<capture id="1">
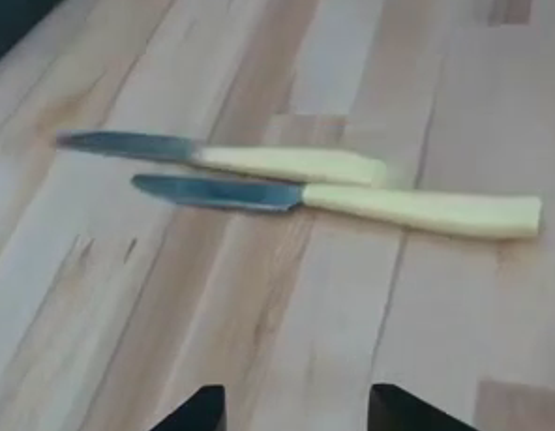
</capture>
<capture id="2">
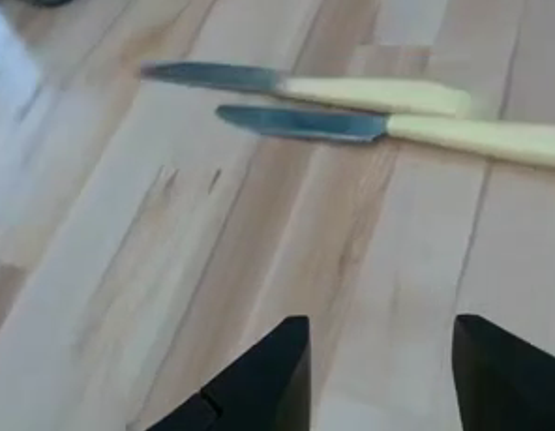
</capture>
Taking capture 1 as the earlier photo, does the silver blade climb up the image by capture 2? Yes
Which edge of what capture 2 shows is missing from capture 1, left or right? Left
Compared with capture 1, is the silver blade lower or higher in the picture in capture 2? Higher
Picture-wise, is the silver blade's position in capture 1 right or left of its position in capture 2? Left
